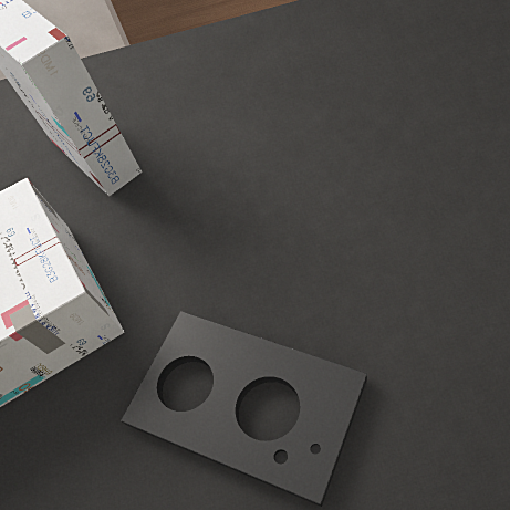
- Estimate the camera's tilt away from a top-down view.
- 35 degrees
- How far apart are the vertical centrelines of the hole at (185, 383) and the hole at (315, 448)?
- 0.12 metres
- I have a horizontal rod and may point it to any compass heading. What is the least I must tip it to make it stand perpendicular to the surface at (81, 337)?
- 0 degrees
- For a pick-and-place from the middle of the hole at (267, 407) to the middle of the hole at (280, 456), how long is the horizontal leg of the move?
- 0.04 metres
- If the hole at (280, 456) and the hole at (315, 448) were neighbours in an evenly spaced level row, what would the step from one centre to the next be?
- 0.03 metres
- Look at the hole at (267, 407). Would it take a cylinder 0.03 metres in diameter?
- Yes
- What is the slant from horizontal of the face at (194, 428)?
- 0 degrees
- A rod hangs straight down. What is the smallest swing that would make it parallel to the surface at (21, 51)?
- 90 degrees
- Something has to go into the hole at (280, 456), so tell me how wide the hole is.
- 0.01 metres
